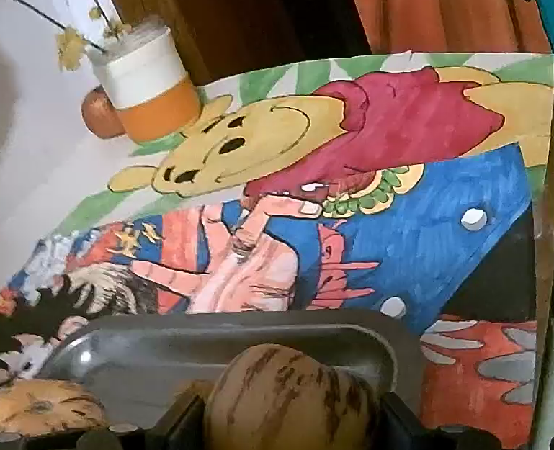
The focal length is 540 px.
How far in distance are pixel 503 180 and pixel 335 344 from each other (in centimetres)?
9.8

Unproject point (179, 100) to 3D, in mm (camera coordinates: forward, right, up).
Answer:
(491, -91, 117)

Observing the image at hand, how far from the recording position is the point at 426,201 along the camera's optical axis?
0.23 meters

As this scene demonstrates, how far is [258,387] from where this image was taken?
0.391ft

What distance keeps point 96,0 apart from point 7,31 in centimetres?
10.7

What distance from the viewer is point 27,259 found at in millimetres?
409

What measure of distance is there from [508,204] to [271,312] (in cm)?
11.1

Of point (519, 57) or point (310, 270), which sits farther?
point (519, 57)

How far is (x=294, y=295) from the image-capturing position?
0.802ft

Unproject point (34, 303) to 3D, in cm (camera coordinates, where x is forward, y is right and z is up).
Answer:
(34.8, -17.0, -5.2)

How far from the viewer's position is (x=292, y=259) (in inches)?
10.14

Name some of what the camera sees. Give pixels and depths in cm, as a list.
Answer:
- tray (226, 339): 23.4 cm

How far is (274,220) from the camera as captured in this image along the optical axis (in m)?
0.28

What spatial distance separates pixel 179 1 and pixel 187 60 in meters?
0.07

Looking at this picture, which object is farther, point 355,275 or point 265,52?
point 265,52

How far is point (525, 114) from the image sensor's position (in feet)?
1.03

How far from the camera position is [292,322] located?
22.2 cm

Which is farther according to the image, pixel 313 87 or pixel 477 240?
pixel 313 87
